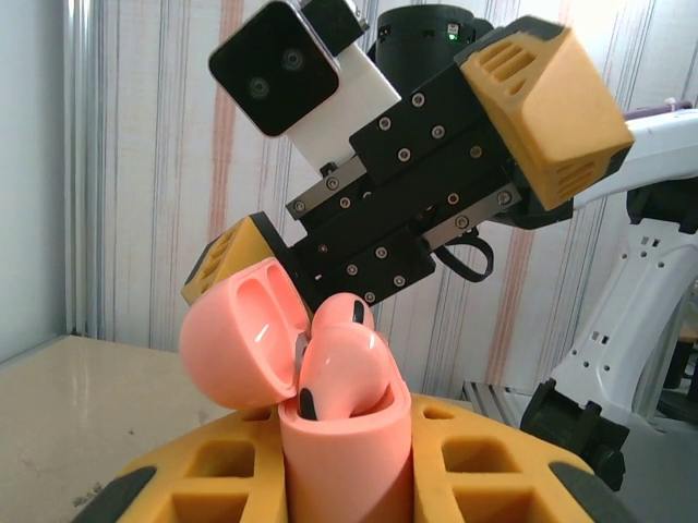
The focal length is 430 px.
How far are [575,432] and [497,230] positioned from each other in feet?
1.255

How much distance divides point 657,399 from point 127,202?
0.973m

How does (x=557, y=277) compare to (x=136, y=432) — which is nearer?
(x=136, y=432)

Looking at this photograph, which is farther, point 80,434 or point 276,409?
point 80,434

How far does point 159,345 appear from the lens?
0.812m

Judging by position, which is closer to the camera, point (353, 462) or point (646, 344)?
point (353, 462)

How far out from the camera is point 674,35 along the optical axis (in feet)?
2.062

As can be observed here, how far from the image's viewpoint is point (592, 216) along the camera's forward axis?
69.4 centimetres

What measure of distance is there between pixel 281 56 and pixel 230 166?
23.73 inches

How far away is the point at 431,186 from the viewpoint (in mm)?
180

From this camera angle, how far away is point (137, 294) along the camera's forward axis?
2.615 ft

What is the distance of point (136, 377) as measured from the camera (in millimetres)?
643

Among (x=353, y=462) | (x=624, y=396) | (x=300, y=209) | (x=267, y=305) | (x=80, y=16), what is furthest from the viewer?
(x=80, y=16)

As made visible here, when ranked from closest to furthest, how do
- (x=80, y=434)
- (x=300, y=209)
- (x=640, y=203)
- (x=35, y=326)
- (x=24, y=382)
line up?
(x=300, y=209), (x=640, y=203), (x=80, y=434), (x=24, y=382), (x=35, y=326)

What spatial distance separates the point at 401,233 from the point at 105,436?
1.641ft

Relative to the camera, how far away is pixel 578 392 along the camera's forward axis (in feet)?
1.334

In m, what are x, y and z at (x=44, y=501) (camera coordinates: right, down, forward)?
(-0.289, 0.234, 0.405)

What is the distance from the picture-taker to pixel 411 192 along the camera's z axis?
0.182 m

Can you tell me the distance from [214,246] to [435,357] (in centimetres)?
65.1

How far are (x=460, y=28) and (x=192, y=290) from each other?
198 mm

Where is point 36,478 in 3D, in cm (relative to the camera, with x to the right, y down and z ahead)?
(-31.5, 22.5, 43.0)

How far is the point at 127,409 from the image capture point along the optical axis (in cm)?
56.1

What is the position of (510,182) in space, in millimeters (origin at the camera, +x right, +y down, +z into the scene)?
(69, -32, 177)
